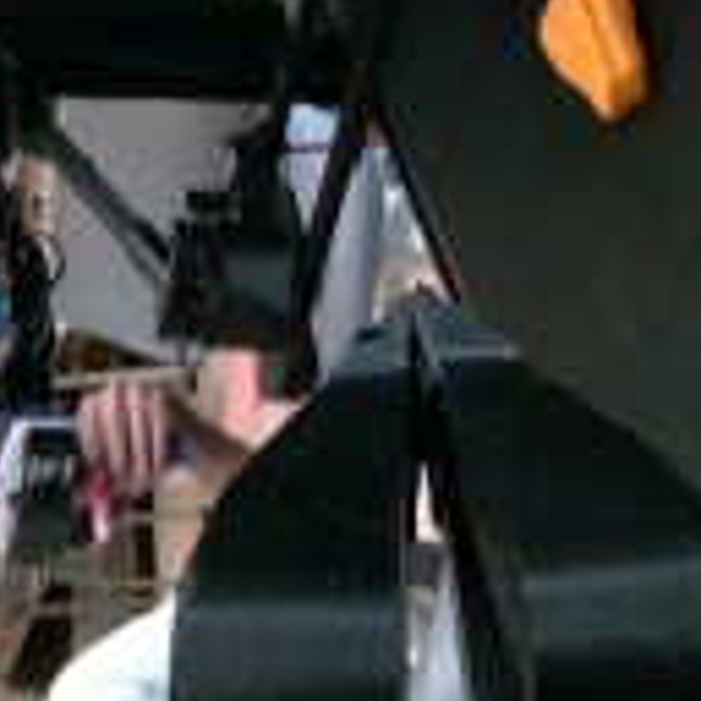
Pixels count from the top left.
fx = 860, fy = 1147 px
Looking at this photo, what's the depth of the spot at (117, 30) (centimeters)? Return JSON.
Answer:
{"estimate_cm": 88.2}
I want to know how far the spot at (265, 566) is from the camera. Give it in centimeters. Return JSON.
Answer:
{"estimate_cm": 7.8}
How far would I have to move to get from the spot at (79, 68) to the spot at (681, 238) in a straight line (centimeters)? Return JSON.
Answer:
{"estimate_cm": 66.9}
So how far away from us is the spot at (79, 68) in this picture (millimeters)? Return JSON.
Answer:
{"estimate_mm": 884}
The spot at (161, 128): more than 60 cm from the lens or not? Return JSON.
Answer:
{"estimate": true}
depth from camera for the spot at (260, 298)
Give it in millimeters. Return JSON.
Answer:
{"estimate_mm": 817}
